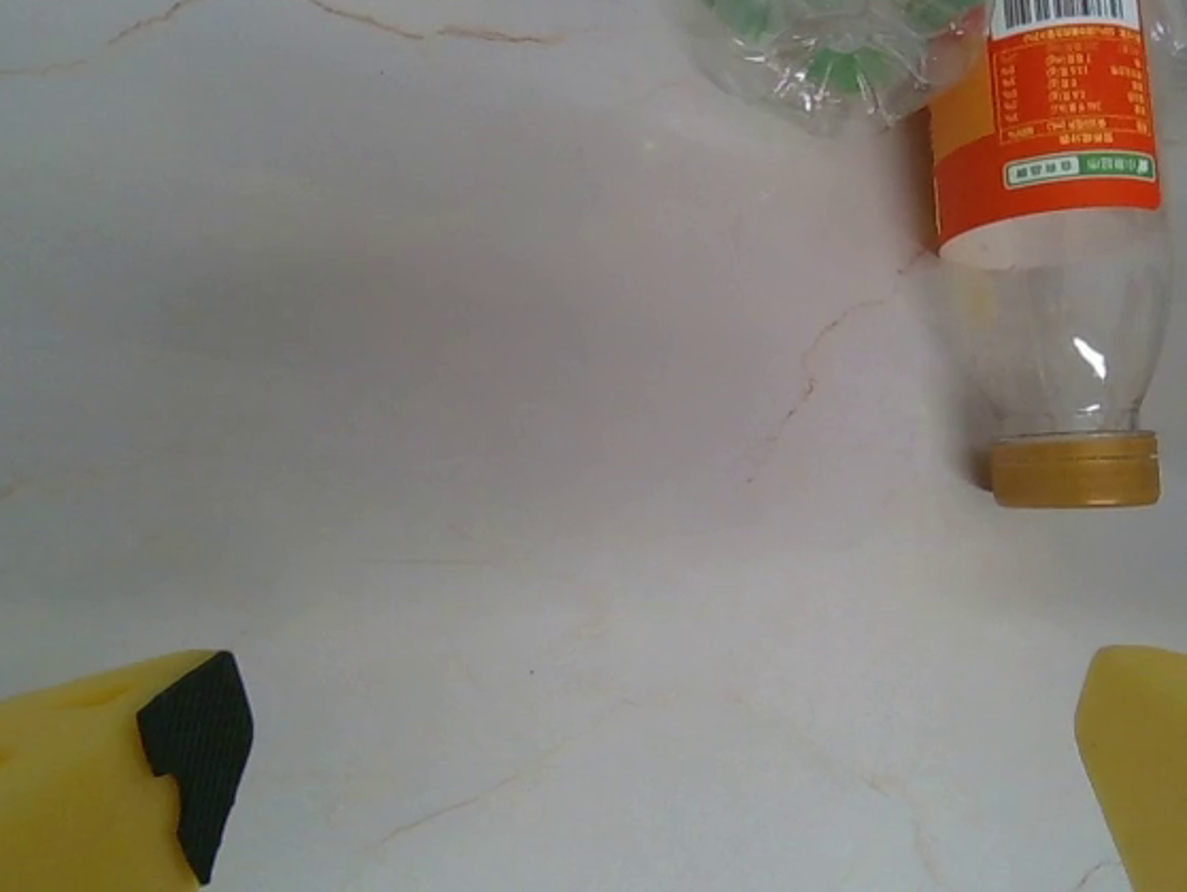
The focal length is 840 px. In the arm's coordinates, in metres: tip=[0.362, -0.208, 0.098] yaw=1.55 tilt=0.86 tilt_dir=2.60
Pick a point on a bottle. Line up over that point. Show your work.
Bottle: at (1054, 230)
Spot straight below the gripper: (456, 660)
Offset right in the picture ≈ 0.127 m
Offset up in the picture ≈ 0.096 m
Picture right, in the arm's axes = (cos(yaw), sin(yaw)) = (cos(1.55), sin(1.55)) = (0.021, 1.000)
Picture up, in the arm's axes = (-sin(yaw), cos(yaw)) = (-1.000, 0.021)
Move = offset right × picture right + offset up × picture up = 0.127 × (0.021, 1.000) + 0.096 × (-1.000, 0.021) = (-0.093, 0.129) m
New position = tip + move = (0.362, -0.208) + (-0.093, 0.129) = (0.269, -0.079) m
Distance to move = √((-0.093)² + 0.129²) = 0.159 m
Lined up already (within 0.02 m)? 0.159 ≥ 0.02, so no
